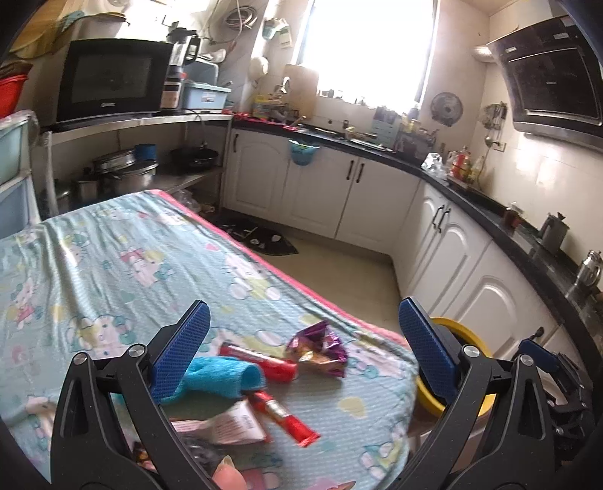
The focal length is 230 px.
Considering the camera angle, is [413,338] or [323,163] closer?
[413,338]

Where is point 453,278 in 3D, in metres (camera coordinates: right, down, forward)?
(0.573, 0.145, 0.730)

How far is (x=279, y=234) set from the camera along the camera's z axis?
1.632m

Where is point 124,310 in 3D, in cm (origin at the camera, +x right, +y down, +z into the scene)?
(-25.1, 10.0, 24.8)

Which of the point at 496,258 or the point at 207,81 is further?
the point at 207,81

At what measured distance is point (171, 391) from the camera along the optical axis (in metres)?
0.062

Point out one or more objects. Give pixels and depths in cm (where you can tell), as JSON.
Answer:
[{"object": "smaller red tube", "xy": [285, 414], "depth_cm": 18.0}, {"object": "blue rolled cloth", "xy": [221, 377], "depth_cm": 17.8}, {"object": "microwave", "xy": [112, 83]}, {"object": "pink packet", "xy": [230, 426], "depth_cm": 15.6}, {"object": "cartoon-print cloth", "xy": [112, 271], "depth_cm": 29.4}, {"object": "purple foil wrapper", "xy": [319, 348], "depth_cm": 27.7}]

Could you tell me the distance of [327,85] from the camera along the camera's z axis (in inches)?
64.24

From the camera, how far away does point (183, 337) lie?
0.080 meters

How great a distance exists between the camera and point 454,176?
1.309 meters

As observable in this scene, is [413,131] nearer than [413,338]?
No

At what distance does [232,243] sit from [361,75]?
1883mm

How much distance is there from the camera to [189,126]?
1.353 meters

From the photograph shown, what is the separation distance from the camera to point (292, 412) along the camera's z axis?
20.8cm

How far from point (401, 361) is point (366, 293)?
1.050 metres

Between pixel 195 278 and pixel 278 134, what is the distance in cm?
119.9

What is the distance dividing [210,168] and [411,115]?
5.250 feet

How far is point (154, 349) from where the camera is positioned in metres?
0.065
